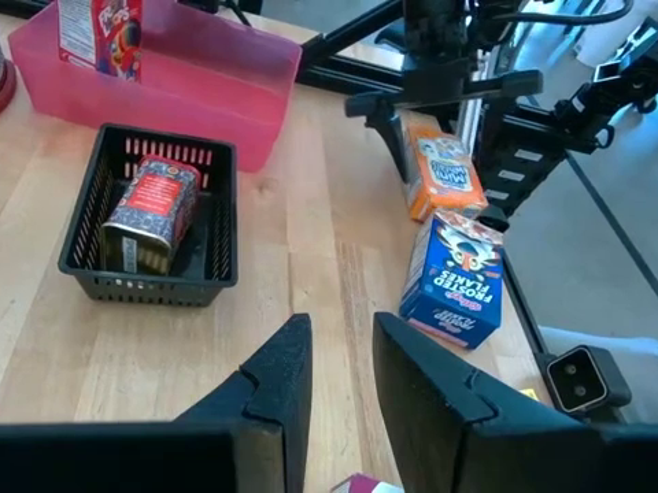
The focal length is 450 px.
How far away from the viewer does the point at [565, 214] sit? Report lengths in cm. Roughly is fine.
Answer: 222 cm
Of the two, the point at [609, 238] and the point at [221, 236], which is closest to the camera?
Answer: the point at [221, 236]
Which one is closer to the lens, the point at [474, 52] or the point at [246, 292], in this image?
Answer: the point at [246, 292]
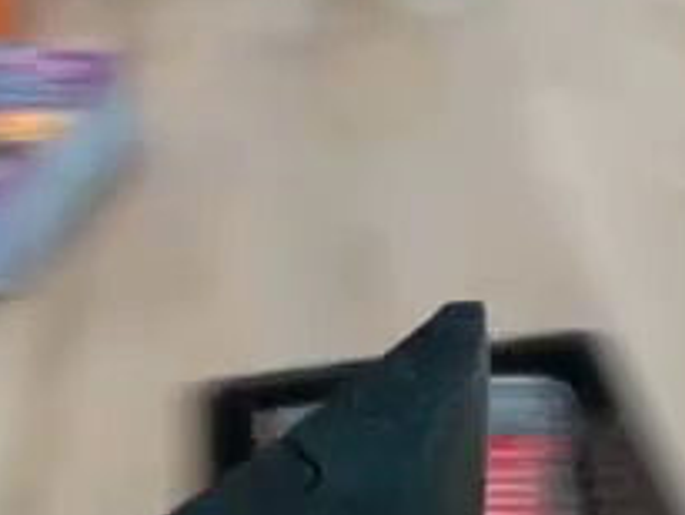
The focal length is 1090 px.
How far away from the viewer does the point at [18, 81] sit? Report lengths in cm. Roughly is fine.
Answer: 46 cm
Of the two, the point at [121, 229] and the point at [639, 433], which is closest to the camera?
Answer: the point at [639, 433]
Which one is closer to the lens, the point at [78, 305] or the point at [325, 88], in this image?
Answer: the point at [78, 305]
